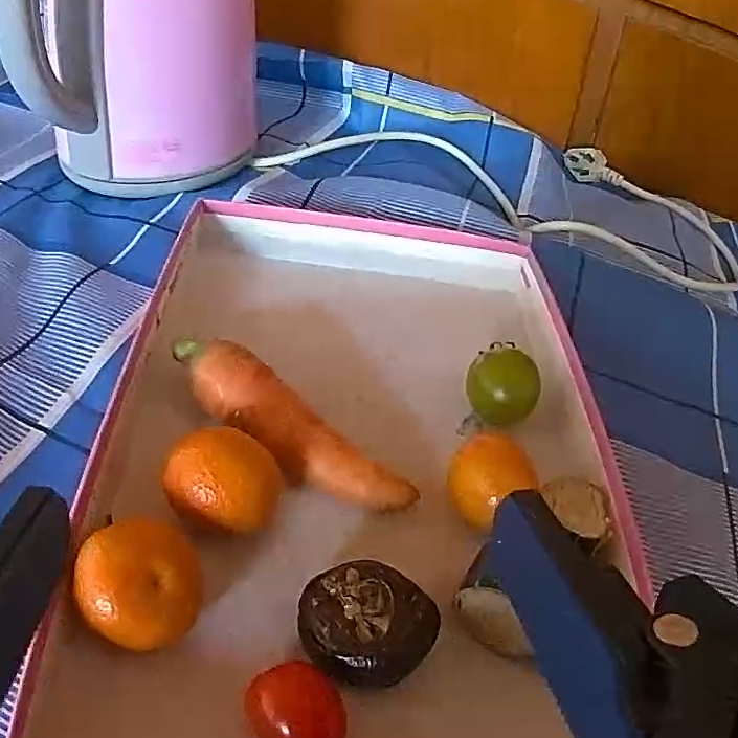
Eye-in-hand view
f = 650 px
Q: Does a 5.1 centimetres opening suffice to grasp the orange seen at (x=223, y=478) across its width? Answer in JSON.
A: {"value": true}
Q: How far away does the carrot sit from the point where this was shot (centimeters)? No need to be exact. Answer in JSON.
A: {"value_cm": 24}
